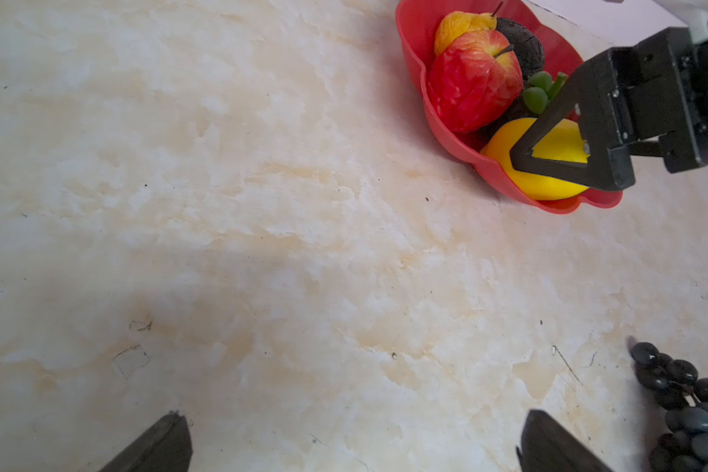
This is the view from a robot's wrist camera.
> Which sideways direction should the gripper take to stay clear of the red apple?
left
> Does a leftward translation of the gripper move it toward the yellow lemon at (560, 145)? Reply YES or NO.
NO.
